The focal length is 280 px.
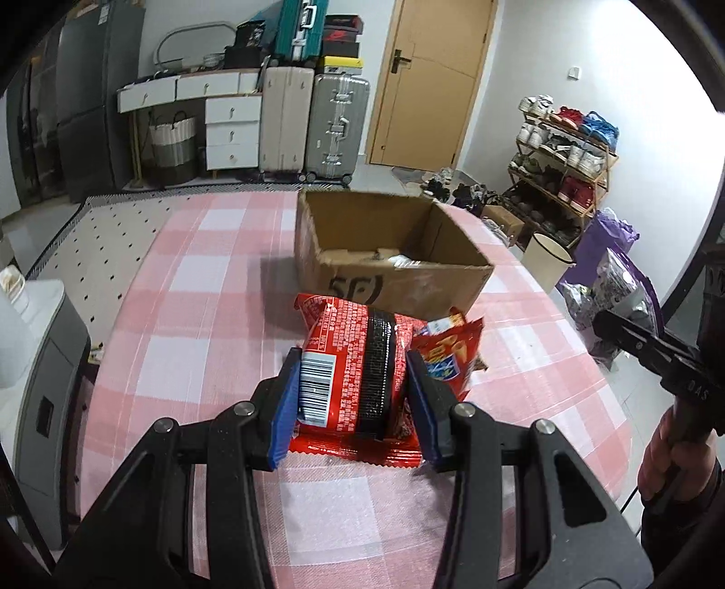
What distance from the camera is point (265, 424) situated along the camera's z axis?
2.72 inches

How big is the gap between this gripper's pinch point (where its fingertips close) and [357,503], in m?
0.192

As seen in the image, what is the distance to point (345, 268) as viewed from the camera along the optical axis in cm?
29.7

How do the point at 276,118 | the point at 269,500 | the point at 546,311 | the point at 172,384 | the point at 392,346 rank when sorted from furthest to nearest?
1. the point at 276,118
2. the point at 546,311
3. the point at 172,384
4. the point at 269,500
5. the point at 392,346

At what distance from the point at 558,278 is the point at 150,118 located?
124.03 inches

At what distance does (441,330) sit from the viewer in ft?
1.119

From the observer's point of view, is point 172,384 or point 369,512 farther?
point 172,384

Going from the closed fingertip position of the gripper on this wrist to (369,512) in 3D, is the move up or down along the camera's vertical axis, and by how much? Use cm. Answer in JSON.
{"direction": "down", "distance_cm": 18.4}

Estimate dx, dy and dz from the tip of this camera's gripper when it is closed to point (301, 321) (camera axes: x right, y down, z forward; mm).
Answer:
(-75, 17, 250)

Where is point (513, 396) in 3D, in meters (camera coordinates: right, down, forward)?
(0.226, 0.161, 0.331)

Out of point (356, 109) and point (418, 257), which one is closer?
point (418, 257)

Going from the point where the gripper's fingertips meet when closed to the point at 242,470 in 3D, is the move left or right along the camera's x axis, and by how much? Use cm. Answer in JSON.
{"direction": "left", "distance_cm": 2.6}

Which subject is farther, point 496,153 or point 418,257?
point 496,153

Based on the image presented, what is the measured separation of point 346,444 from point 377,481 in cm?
18.3

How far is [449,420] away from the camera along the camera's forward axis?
0.235ft

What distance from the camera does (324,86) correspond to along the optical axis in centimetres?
166.0

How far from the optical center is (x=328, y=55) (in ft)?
5.230

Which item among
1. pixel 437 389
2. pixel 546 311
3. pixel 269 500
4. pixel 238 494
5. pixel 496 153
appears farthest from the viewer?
pixel 496 153

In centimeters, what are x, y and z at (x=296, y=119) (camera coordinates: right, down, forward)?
(-44.5, -123.2, 179.9)

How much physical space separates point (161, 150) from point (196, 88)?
0.566 m

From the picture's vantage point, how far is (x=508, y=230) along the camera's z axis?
1849mm

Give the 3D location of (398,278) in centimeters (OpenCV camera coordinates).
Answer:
(5.1, -0.7, 32.3)

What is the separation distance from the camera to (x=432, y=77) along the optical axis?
89.74 inches

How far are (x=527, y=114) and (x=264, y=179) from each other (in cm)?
224.6

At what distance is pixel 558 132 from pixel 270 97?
223.6cm

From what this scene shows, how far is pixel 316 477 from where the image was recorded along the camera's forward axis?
225 millimetres

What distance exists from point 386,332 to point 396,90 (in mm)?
3013
